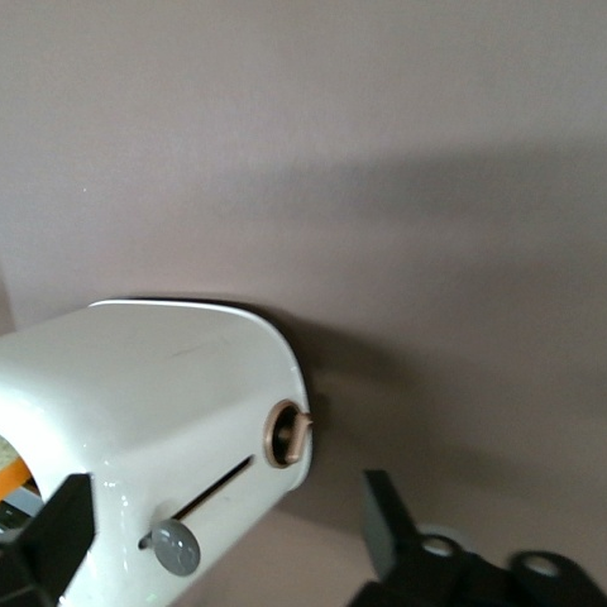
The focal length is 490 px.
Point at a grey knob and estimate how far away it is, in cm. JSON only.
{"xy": [175, 544], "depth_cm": 20.0}
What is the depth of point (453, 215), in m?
0.241
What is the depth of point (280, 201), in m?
0.296
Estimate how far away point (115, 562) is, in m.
0.205
